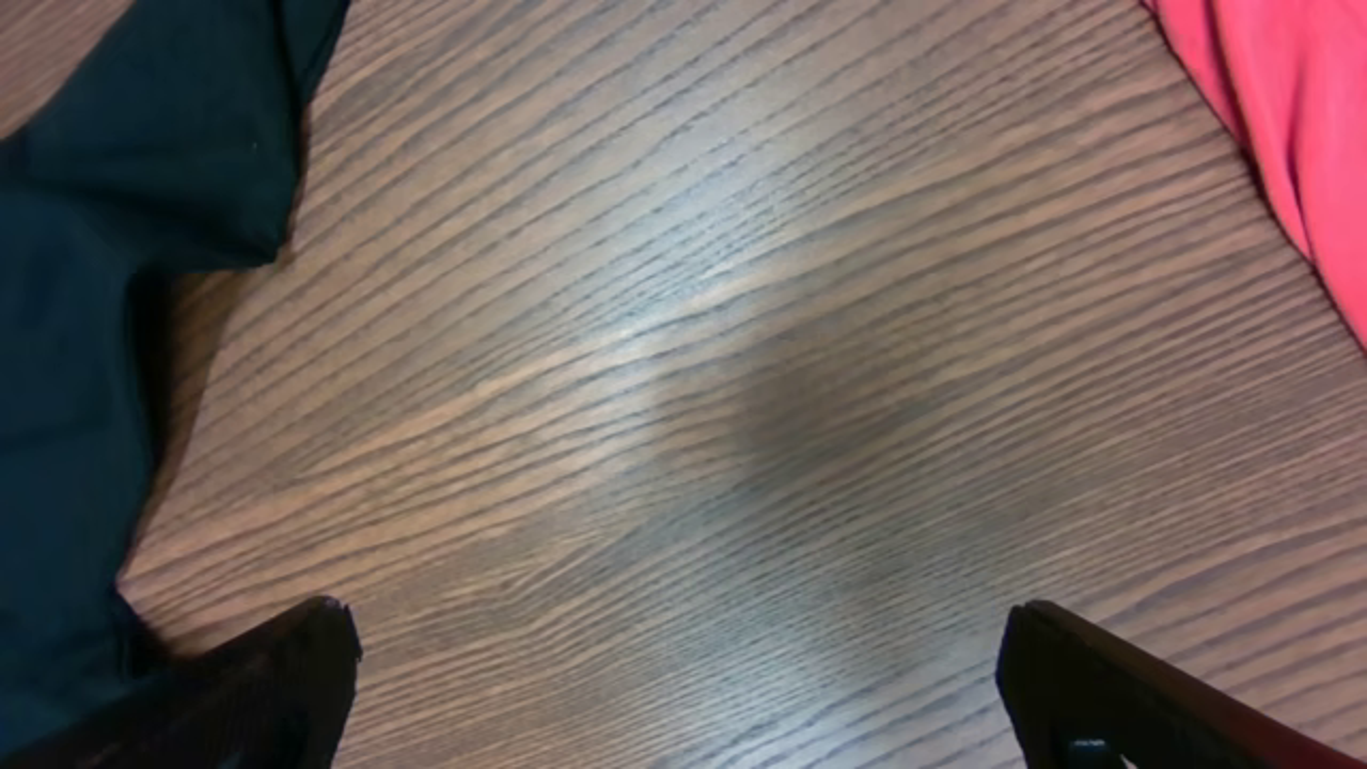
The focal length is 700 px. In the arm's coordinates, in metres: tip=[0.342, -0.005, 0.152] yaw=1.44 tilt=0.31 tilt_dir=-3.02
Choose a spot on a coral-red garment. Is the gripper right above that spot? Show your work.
Coral-red garment: at (1282, 129)
Where the gripper would land: (715, 419)
Gap right in the image ~ 0.178 m
Gap up in the image ~ 0.098 m
Image right, in the arm's axes = (cos(yaw), sin(yaw)) = (cos(1.44), sin(1.44)) = (0.130, 0.991)
Image up, in the arm's axes = (-sin(yaw), cos(yaw)) = (-0.991, 0.130)
Move = gap right * image right + gap up * image up = 0.178 * (0.130, 0.991) + 0.098 * (-0.991, 0.130) = (-0.074, 0.189) m
New position = tip + move = (0.342, -0.005) + (-0.074, 0.189) = (0.268, 0.184) m
Distance to move = sqrt((-0.074)**2 + 0.189**2) = 0.203 m
Lined up (within 0.02 m)? 0.203 >= 0.02, so no
